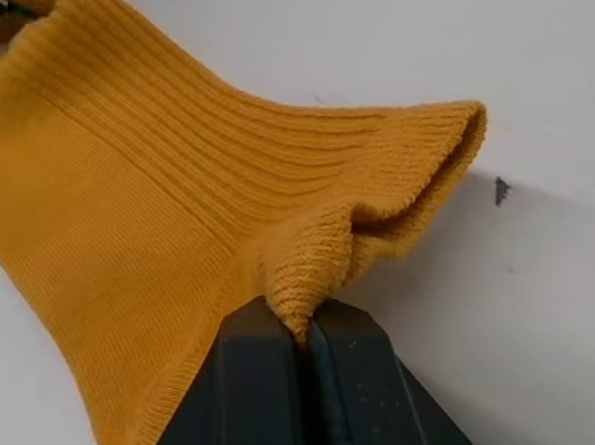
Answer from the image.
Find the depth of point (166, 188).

0.148 metres

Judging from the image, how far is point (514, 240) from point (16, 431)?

0.109 metres

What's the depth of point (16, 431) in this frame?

0.126 metres

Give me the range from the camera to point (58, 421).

0.124 metres

